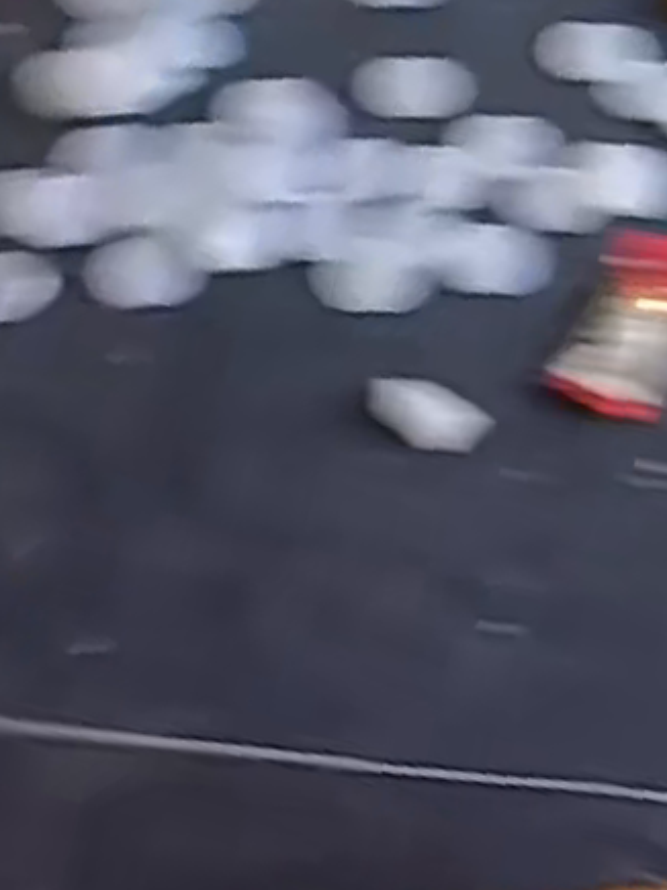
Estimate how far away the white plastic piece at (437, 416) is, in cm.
44.6
